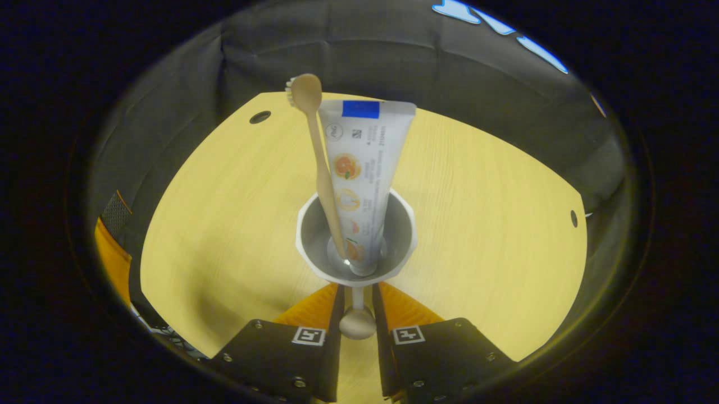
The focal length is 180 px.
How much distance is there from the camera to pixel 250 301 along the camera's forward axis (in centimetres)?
17.2

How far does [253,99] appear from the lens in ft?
1.249

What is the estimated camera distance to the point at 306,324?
3.00 inches

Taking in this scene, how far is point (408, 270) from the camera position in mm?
198

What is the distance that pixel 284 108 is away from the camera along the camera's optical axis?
340 millimetres

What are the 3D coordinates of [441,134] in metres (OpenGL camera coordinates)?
(0.157, 0.160, -0.303)

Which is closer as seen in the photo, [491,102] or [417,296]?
[417,296]

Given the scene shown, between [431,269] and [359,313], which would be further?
[431,269]

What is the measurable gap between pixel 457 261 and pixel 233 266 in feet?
0.984

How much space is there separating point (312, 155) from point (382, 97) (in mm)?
344

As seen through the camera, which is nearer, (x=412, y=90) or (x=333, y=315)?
(x=333, y=315)

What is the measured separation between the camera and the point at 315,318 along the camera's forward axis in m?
0.083

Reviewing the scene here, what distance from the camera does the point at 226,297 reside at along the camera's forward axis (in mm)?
169

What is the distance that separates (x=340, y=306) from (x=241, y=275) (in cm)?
16.9

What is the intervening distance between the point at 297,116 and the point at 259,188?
0.201 metres

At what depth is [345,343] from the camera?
15.5 cm

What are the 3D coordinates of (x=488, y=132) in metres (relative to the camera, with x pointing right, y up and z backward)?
(0.362, 0.241, -0.379)

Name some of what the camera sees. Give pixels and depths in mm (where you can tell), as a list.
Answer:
- pale wooden toothbrush (322, 170)
- light wooden bench (483, 224): 223 mm
- blue band (361, 110)
- white faceted cup (402, 233)
